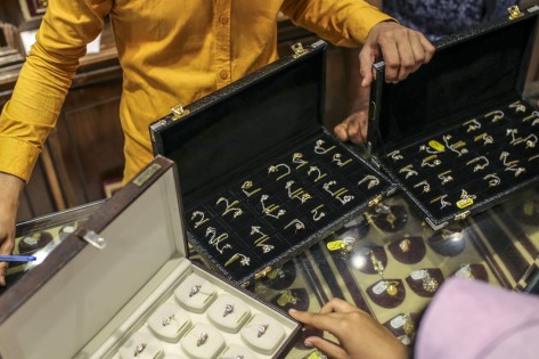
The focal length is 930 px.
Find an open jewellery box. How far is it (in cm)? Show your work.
Pixel: (264, 166)
Edges: (230, 276), (301, 46)
Size in pixels = sqrt((301 - 230)^2 + (276 - 46)^2) = 241 px
True size ≈ 32.8 cm
Depth = focal length * true size / size in pixels = 930 * 32.8 / 241 = 126.6 cm
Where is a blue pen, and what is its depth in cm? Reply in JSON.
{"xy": [5, 258], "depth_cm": 117.2}
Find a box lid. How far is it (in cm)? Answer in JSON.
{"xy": [86, 287], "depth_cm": 102.9}
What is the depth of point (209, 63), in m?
1.291
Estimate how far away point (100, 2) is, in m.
1.186
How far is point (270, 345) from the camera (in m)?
1.073
